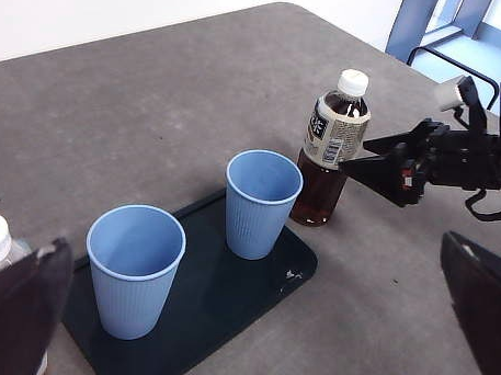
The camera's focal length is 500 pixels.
Left or right: which way must the jaws travel to line up with the tray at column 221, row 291?
[A] left
[B] right
A
Left or right: which way must the jaws travel to line up with the bottle at column 341, row 115?
[A] left
[B] right
B
What is the depth gap between the gripper fingertips and the bottle at column 341, row 115, along the approach direction only?
[A] 27 in
[B] 10 in
[C] 6 in
[D] 16 in
D
